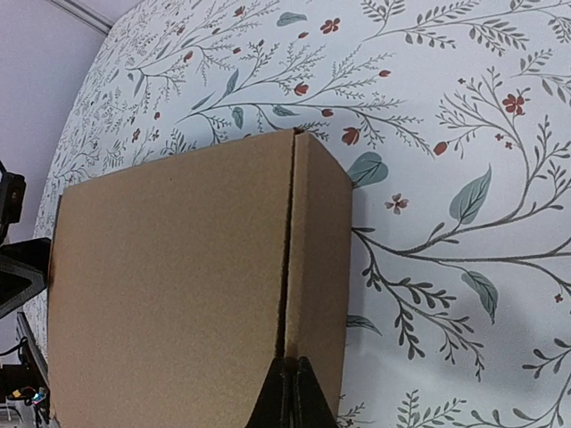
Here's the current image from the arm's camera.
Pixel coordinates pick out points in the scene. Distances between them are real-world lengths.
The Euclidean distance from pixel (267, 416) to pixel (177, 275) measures 90 millimetres.
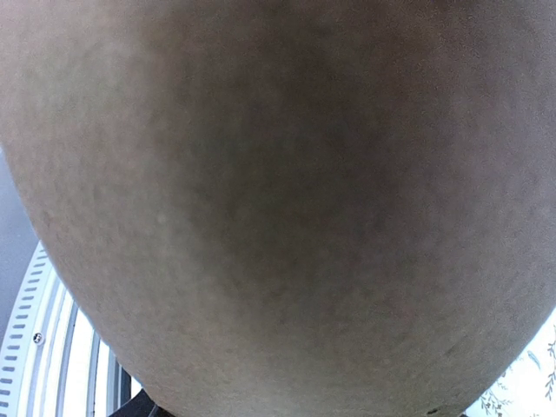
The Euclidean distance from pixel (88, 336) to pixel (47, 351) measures 45 millimetres.
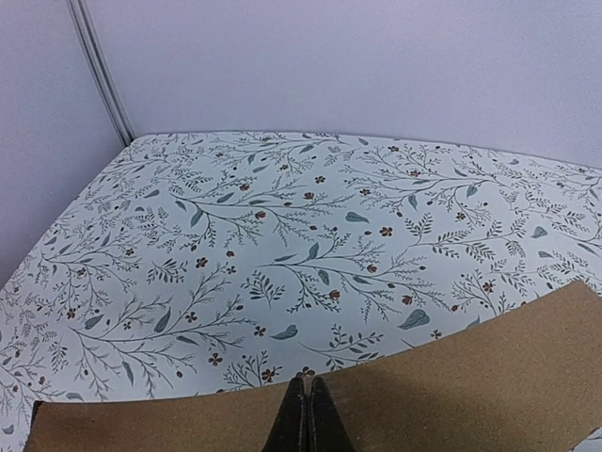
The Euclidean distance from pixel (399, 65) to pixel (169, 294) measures 471 millimetres.
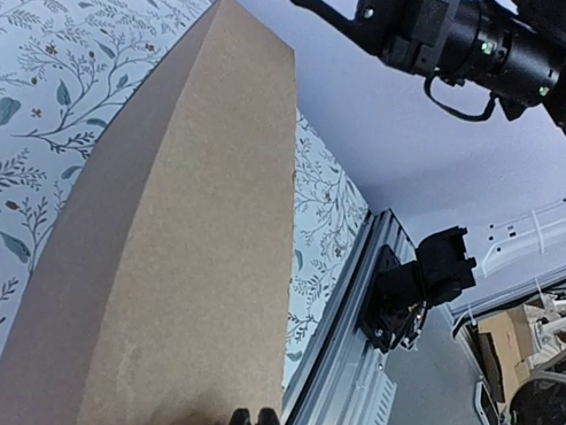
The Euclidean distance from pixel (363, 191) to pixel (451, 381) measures 404 millimetres.
